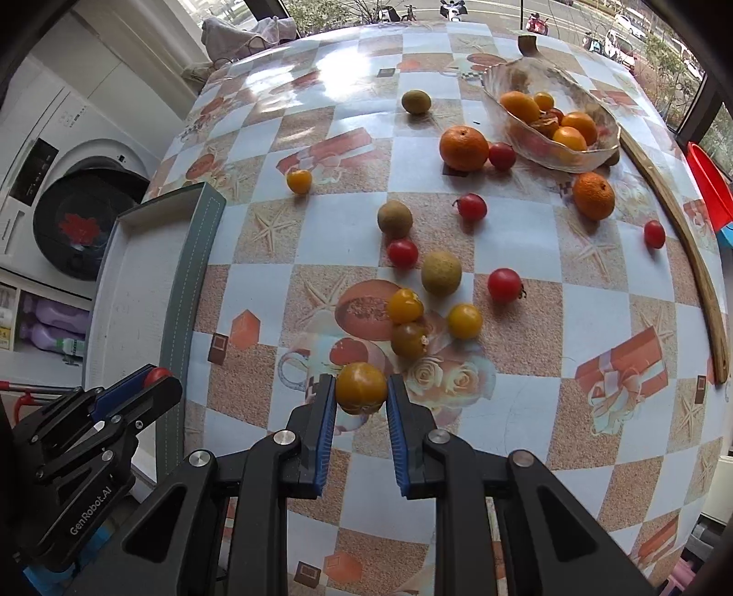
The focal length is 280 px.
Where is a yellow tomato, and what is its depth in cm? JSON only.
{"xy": [403, 307], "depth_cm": 16.4}
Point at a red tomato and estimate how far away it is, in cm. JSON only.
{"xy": [401, 251], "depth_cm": 17.3}
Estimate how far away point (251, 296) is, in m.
0.216
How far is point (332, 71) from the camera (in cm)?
26.6
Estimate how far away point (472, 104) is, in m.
0.203
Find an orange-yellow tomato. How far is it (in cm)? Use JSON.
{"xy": [360, 381], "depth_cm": 11.1}
